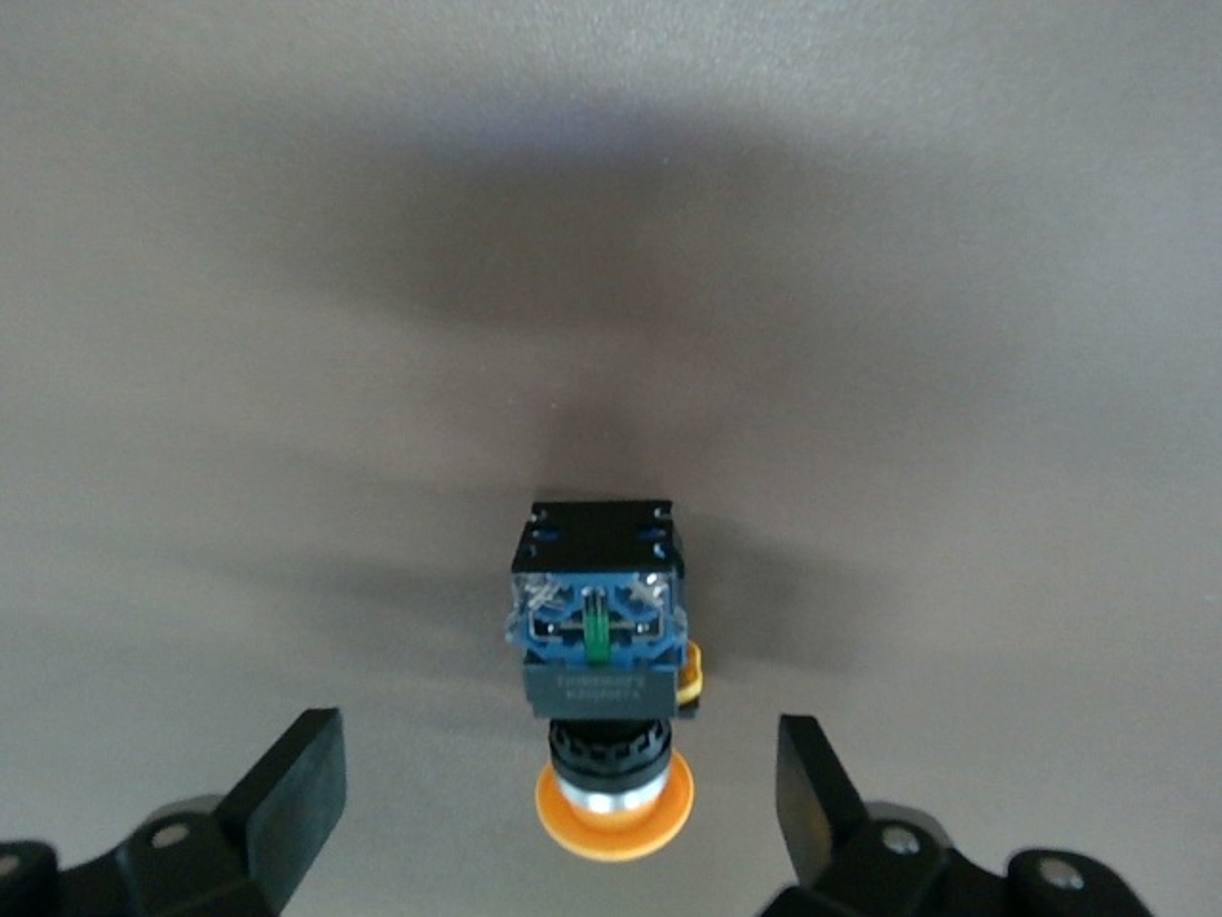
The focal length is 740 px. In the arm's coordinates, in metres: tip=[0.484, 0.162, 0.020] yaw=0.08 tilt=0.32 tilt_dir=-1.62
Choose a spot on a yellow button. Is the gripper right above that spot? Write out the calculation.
Yellow button: at (598, 667)
Spot straight below the gripper: (567, 724)
Offset right in the image ≈ 0.008 m
Offset up in the image ≈ 0.019 m
Image right, in the arm's axes = (cos(yaw), sin(yaw)) = (cos(0.08), sin(0.08)) = (0.997, 0.080)
Image up, in the arm's axes = (-sin(yaw), cos(yaw)) = (-0.080, 0.997)
Move = offset right × image right + offset up × image up = 0.008 × (0.997, 0.080) + 0.019 × (-0.080, 0.997) = (0.006, 0.020) m
Goal = tip + move = (0.484, 0.162) + (0.006, 0.020) = (0.490, 0.182) m
Length of the move = √(0.006² + 0.020²) = 0.021 m
Lined up (within 0.02 m)? 0.021 ≥ 0.02, so no
